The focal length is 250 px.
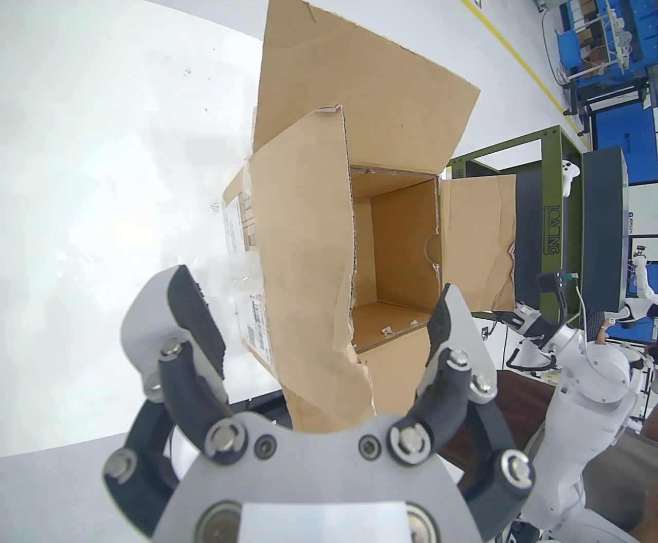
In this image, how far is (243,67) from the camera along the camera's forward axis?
1.230 ft

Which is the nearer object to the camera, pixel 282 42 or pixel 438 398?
pixel 438 398

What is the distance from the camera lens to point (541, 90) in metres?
2.795

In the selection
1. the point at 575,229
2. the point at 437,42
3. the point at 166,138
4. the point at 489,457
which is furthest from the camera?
the point at 437,42

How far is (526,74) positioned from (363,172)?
390.7 centimetres

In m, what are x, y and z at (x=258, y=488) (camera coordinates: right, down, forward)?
(-0.013, 0.046, 0.050)

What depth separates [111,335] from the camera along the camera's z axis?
0.301 m

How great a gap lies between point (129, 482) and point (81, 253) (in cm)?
34.1

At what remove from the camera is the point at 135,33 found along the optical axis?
0.971 feet

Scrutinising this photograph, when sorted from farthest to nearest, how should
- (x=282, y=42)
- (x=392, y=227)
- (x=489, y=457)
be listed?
1. (x=392, y=227)
2. (x=282, y=42)
3. (x=489, y=457)

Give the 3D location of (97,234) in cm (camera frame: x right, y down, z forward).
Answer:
(-27.6, -5.0, 29.1)

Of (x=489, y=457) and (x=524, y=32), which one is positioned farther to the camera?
(x=524, y=32)

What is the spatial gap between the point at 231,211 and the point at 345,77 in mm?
197

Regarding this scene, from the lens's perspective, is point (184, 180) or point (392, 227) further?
point (392, 227)

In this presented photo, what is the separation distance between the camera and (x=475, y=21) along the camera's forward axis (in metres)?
1.991

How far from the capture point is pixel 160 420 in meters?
0.074

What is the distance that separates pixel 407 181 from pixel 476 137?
2.162 m

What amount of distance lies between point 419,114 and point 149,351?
13.91 inches

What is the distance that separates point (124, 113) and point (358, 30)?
30.5 cm

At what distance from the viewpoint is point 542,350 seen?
435 mm

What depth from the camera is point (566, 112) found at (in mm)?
3087

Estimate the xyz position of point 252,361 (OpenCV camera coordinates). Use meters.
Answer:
(-0.111, 0.145, 0.407)

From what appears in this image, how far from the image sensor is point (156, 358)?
0.079m
